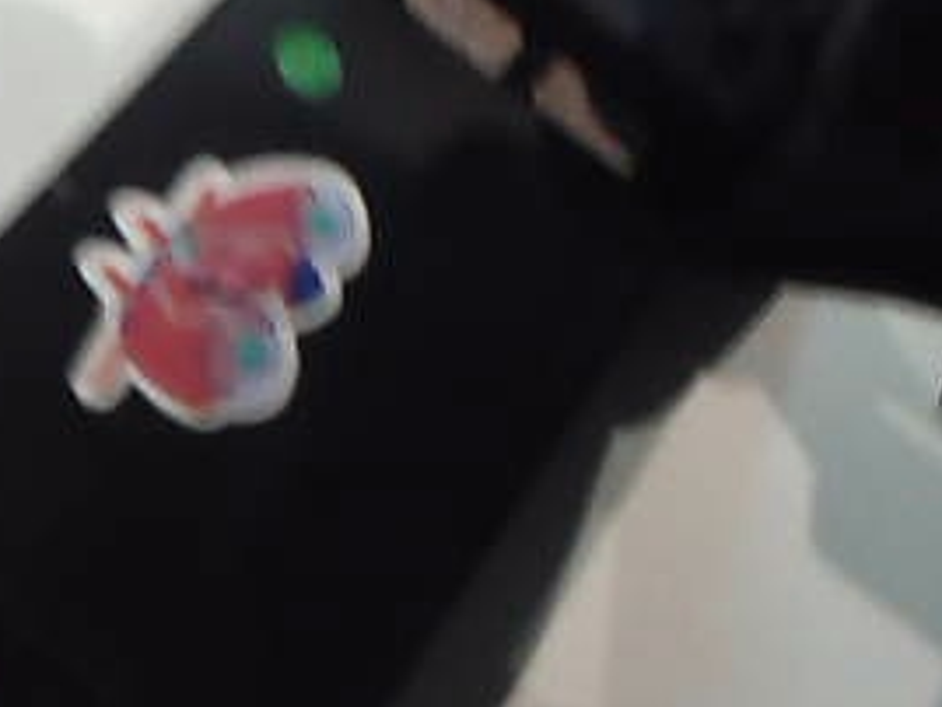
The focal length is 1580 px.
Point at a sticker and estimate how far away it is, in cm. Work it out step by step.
Position in the image: (215, 274)
Opposite edges: (91, 284), (342, 299)
Apparent size = √((342 - 91)² + (299 - 284)²) = 251 px
Physical size ≈ 3.7 cm
Depth = focal length · physical size / apparent size = 1580 · 3.7 / 251 = 23.3 cm
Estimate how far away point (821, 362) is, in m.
0.288
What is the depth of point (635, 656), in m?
0.256
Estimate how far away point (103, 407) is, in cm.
21.5
